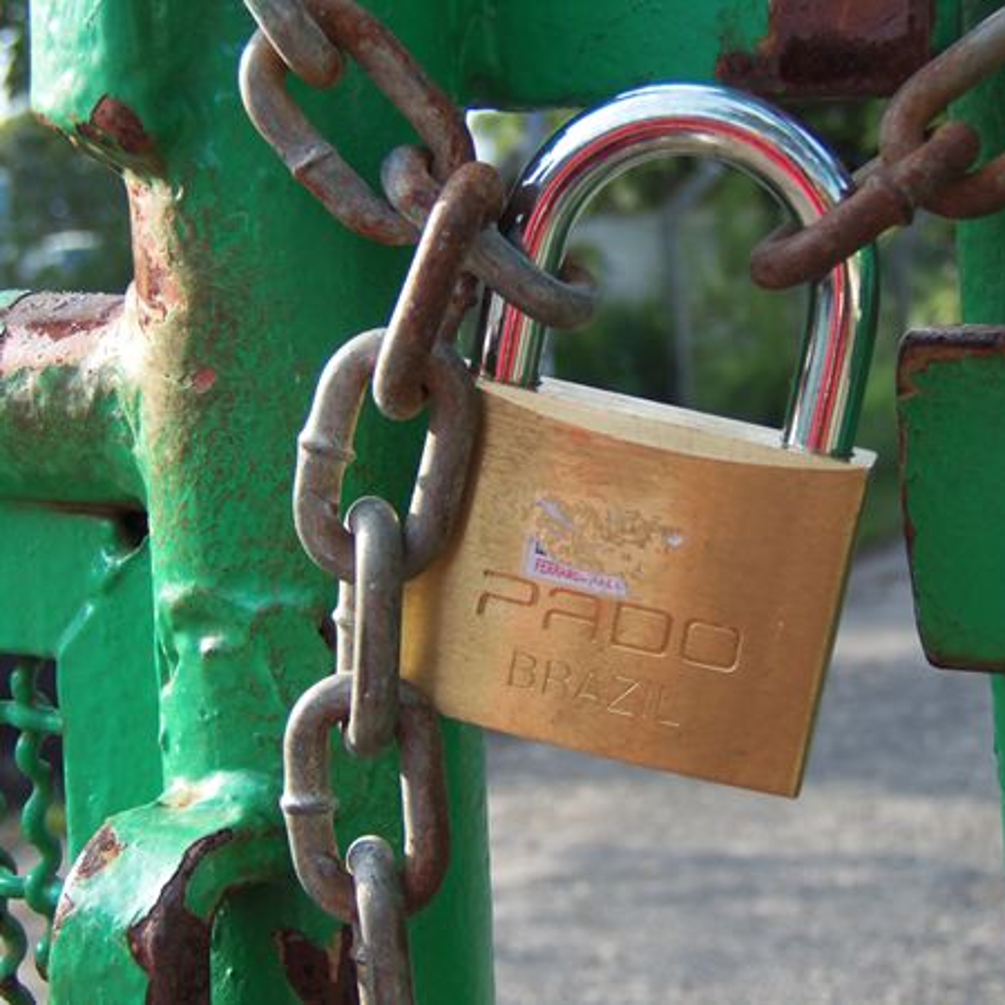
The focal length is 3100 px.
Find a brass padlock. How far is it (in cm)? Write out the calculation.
Location: (653, 501)
Opposite edges: (619, 755), (713, 92)
Span in pixels = sqrt((713 - 619)**2 + (755 - 92)**2) = 670 px
Physical span ~ 8.3 cm
Depth = focal length * physical span / span in pixels = 3100 * 8.3 / 670 = 38.4 cm
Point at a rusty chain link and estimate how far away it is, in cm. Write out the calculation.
Location: (322, 800)
Opposite edges: (342, 675), (405, 912)
Span in pixels = sqrt((405 - 342)**2 + (912 - 675)**2) = 245 px
Physical span ~ 2.9 cm
Depth = focal length * physical span / span in pixels = 3100 * 2.9 / 245 = 36.7 cm
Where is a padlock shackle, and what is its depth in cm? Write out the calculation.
Location: (735, 148)
Opposite edges: (539, 152), (874, 331)
Span in pixels = sqrt((874 - 539)**2 + (331 - 152)**2) = 380 px
Physical span ~ 4.7 cm
Depth = focal length * physical span / span in pixels = 3100 * 4.7 / 380 = 38.3 cm
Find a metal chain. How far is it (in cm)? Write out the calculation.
Location: (376, 615)
Opposite edges: (362, 997), (463, 173)
Span in pixels = sqrt((463 - 362)**2 + (997 - 173)**2) = 830 px
Physical span ~ 9.9 cm
Depth = focal length * physical span / span in pixels = 3100 * 9.9 / 830 = 37.0 cm
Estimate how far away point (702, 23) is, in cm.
40.3
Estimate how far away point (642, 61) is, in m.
0.406
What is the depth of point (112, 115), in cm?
40.8
